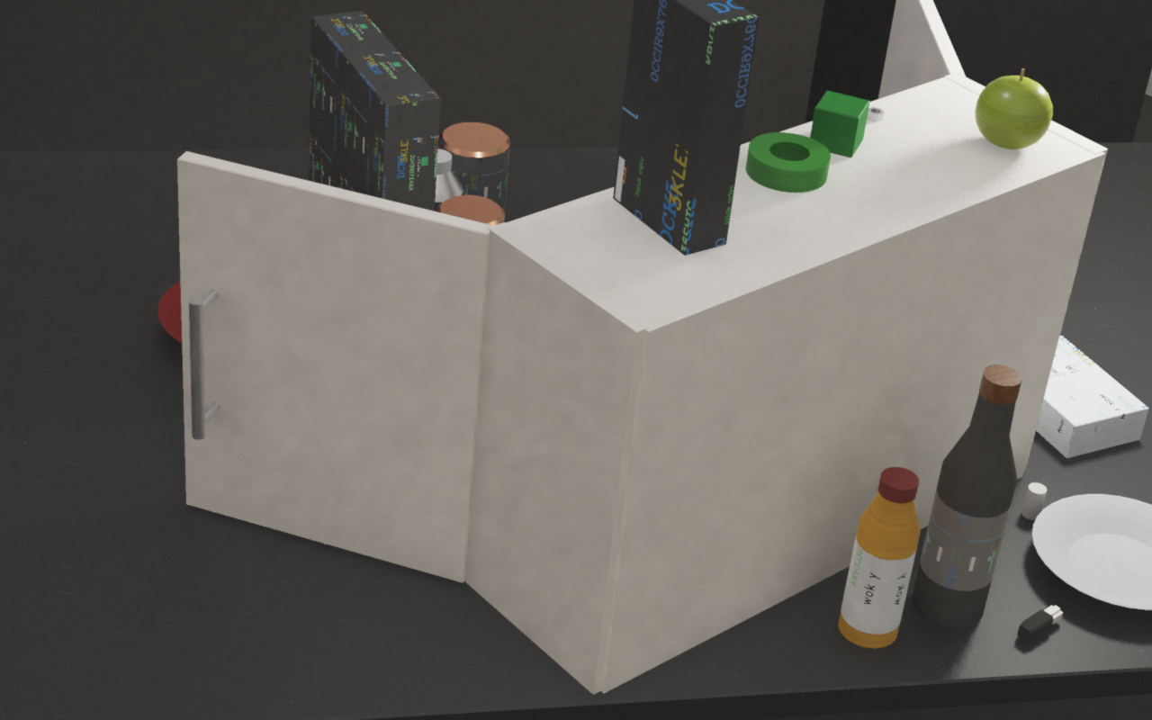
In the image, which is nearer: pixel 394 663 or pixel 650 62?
pixel 650 62

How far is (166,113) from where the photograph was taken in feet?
12.068

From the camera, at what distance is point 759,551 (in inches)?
63.93

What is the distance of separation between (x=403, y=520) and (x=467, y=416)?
5.04 inches

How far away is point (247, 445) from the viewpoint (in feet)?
5.462

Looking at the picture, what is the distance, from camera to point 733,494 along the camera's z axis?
61.41 inches

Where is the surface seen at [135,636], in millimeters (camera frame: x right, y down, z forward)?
(-342, 215, 1583)

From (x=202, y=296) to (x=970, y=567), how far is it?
0.649m

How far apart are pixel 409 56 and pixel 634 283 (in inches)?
102.45

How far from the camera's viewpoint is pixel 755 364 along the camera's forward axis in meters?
1.495

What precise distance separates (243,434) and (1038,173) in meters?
0.677

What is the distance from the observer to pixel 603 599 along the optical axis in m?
1.521

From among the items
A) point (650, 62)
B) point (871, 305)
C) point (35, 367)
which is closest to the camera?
point (650, 62)

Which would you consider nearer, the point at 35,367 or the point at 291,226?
the point at 291,226

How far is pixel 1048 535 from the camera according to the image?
5.797 feet

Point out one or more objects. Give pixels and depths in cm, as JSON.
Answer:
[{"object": "cap", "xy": [1034, 500], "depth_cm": 179.7}]

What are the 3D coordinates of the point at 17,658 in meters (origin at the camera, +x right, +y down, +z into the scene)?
(-0.425, 0.227, 1.552)

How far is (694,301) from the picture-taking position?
1431 mm
